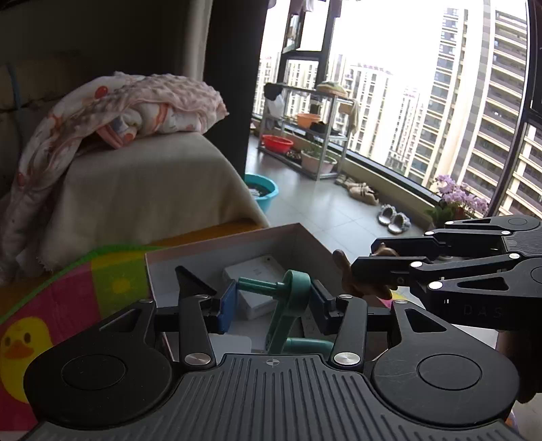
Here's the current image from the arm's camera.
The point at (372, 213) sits 71 inches from the camera.
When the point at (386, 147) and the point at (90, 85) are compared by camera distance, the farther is the point at (386, 147).
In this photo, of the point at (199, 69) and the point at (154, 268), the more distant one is the point at (199, 69).
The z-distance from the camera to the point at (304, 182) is 82 inches.
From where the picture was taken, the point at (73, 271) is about 10 inches away.
